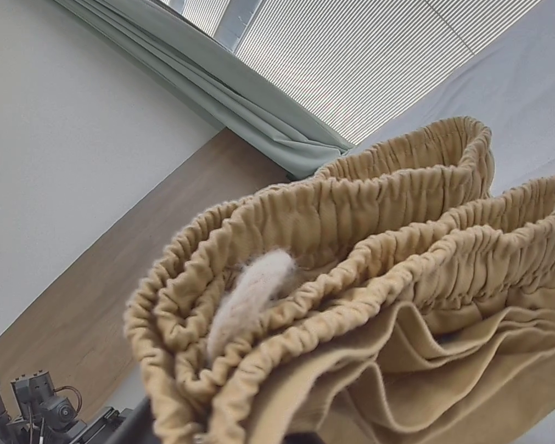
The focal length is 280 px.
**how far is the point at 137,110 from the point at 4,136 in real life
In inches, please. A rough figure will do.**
The point at 4,136 and the point at 137,110 sit about 24 in from each other.

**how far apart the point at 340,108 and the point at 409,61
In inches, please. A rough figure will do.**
The point at 409,61 lies at a distance from the point at 340,108 of about 13 in.

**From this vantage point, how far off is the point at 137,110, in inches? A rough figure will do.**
The camera is separated from the point at 137,110 by 46 in.

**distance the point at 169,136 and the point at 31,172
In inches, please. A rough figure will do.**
The real-world distance between the point at 169,136 and the point at 31,172 is approximately 25 in.

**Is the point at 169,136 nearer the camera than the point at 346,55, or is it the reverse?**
From the camera's viewpoint, the closer of the point at 169,136 and the point at 346,55 is the point at 346,55.

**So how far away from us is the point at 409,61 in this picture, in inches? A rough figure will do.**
In camera coordinates, the point at 409,61 has a depth of 37 in.

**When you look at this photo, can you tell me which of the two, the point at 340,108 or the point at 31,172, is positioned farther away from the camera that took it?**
Between the point at 340,108 and the point at 31,172, the more distant from the lens is the point at 340,108.

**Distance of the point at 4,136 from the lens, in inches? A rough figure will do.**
Seen from the camera, the point at 4,136 lies at a depth of 31 in.

